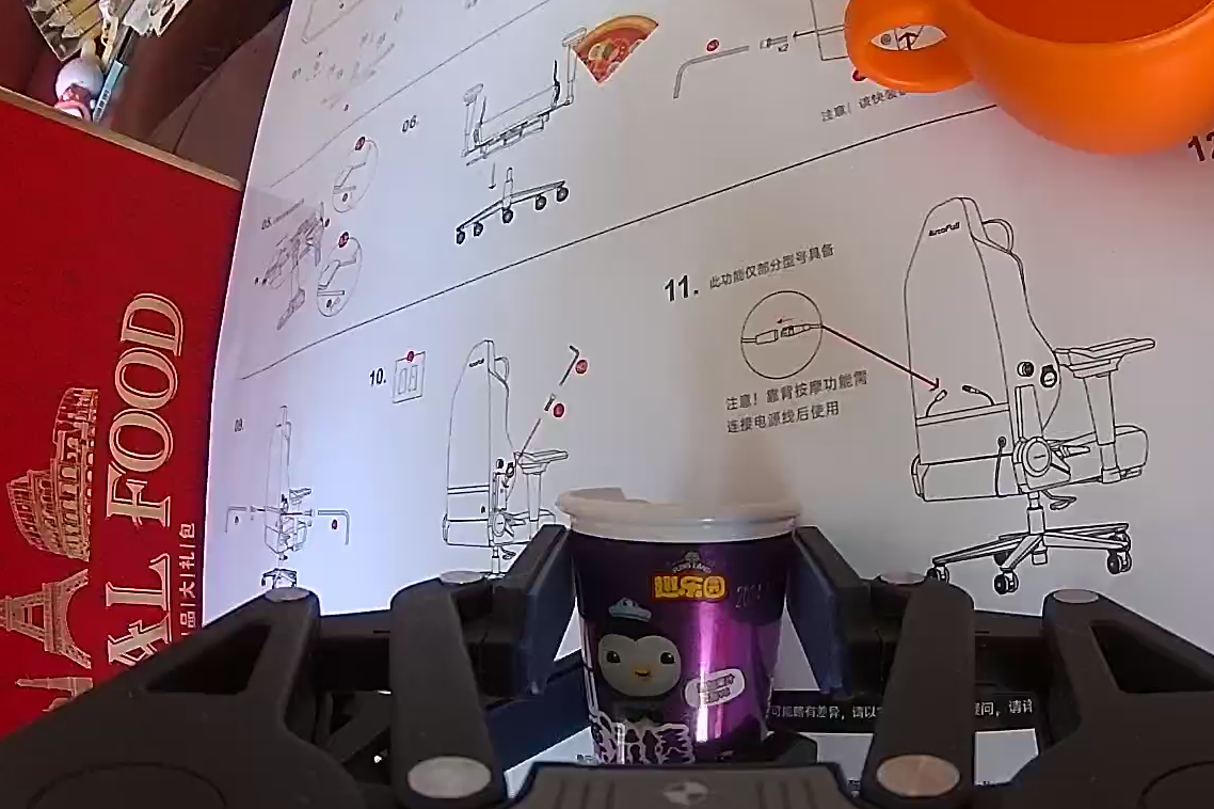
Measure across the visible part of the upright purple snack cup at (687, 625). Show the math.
Real size ≈ 3.4 cm
Opposite edges: (580, 627), (780, 624)
Apparent size = √((780 - 580)² + (627 - 624)²) = 200 px
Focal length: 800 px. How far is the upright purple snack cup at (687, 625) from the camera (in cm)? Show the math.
Distance from the camera = focal length × real size / apparent size = 800 × 3.4 / 200 = 13.6 cm
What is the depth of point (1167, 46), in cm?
10.1
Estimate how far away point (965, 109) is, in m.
0.17
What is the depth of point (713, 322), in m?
0.20
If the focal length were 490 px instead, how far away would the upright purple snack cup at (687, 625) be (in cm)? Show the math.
Distance from the camera = focal length × real size / apparent size = 490 × 3.4 / 200 = 8.3 cm
